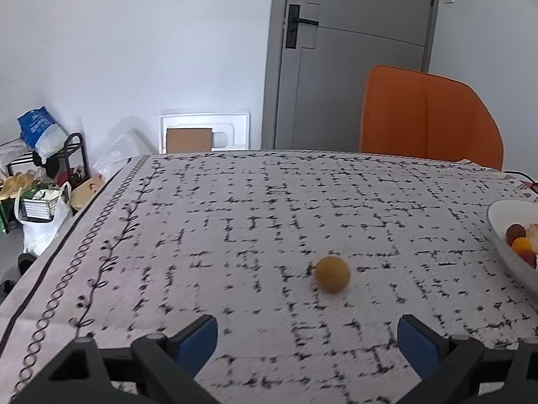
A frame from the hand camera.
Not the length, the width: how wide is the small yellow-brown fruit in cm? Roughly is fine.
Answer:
3 centimetres
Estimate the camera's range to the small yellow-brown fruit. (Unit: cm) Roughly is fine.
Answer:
24 centimetres
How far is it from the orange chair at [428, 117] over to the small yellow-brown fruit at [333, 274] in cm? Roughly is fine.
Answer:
73 centimetres
